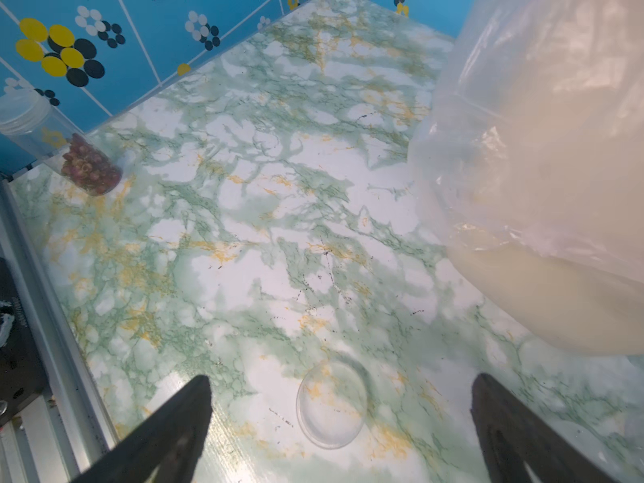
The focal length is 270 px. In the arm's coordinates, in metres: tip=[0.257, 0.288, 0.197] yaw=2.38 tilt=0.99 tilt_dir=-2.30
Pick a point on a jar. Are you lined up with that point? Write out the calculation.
Jar: pixel (22, 114)
Spot straight below the gripper: (342, 398)
Error right in the picture ≈ -0.342 m
Error up in the picture ≈ 0.242 m
Picture right, in the arm's axes = (cos(yaw), sin(yaw)) = (cos(2.38), sin(2.38)) = (-0.724, 0.690)
Picture up, in the arm's axes = (-sin(yaw), cos(yaw)) = (-0.690, -0.724)
Move = error right · picture right + error up · picture up = -0.342 · (-0.724, 0.690) + 0.242 · (-0.690, -0.724) = (0.081, -0.411) m
Target = tip + move = (0.257, 0.288) + (0.081, -0.411) = (0.338, -0.123) m
Length of the move = √(0.081² + (-0.411)²) = 0.419 m
Lined up (within 0.02 m)? 0.419 ≥ 0.02, so no
